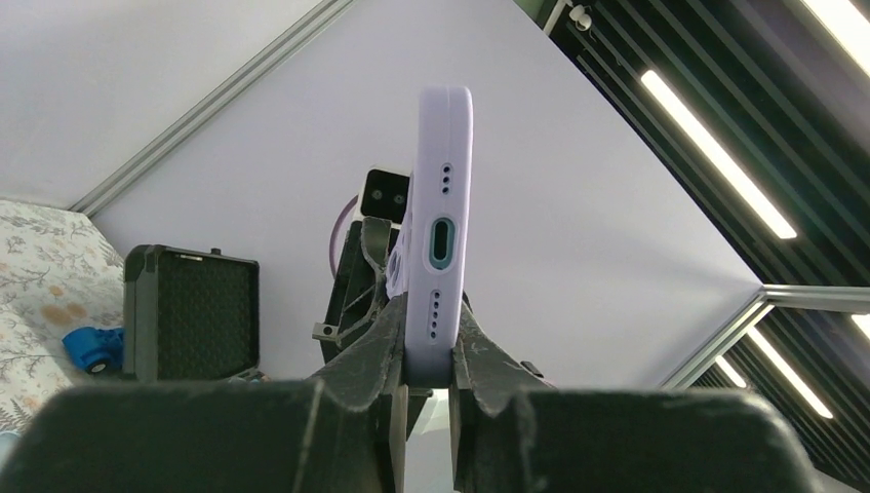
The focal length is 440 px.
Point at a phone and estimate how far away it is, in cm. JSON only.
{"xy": [427, 259], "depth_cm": 9.9}
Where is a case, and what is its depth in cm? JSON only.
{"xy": [191, 290], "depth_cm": 65.5}
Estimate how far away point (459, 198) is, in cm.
9.8
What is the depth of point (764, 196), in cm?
238.8
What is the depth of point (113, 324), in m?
0.688
